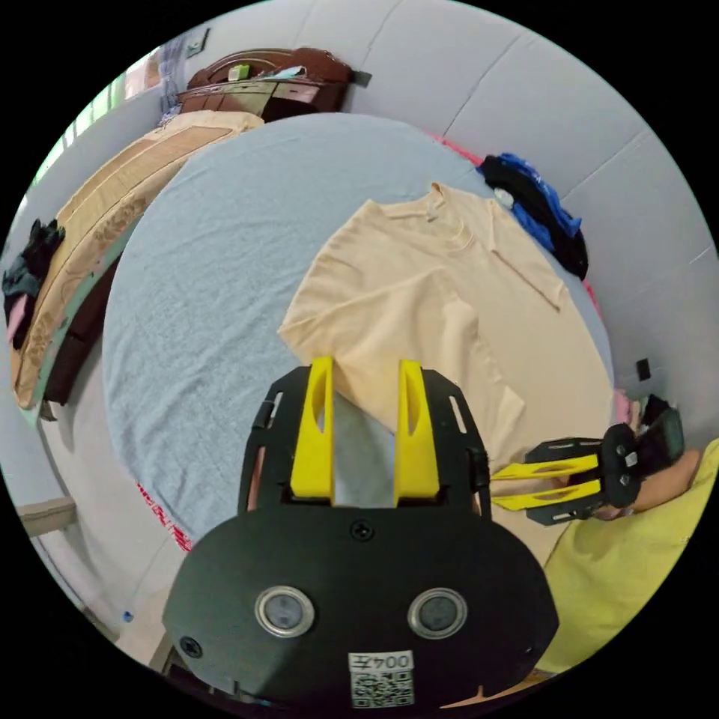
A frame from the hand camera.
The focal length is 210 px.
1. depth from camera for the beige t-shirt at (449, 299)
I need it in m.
About 0.275 m.
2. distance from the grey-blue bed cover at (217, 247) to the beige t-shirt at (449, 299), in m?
About 0.326 m.
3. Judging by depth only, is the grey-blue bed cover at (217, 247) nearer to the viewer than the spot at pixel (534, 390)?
Yes.
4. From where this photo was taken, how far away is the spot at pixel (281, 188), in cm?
About 25.8 cm.
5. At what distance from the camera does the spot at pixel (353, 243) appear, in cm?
About 25.5 cm.
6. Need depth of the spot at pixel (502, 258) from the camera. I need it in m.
About 0.346 m.
